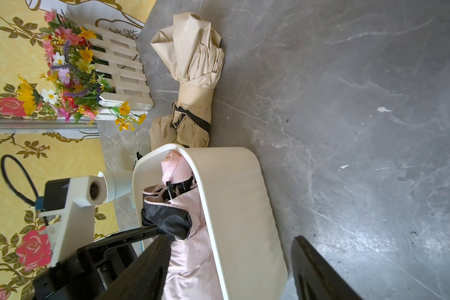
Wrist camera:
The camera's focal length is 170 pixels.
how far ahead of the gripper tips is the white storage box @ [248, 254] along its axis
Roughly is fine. 6 centimetres
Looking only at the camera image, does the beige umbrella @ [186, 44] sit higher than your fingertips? yes
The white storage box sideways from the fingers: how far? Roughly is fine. right 2 centimetres
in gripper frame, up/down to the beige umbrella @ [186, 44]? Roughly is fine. up 10 centimetres
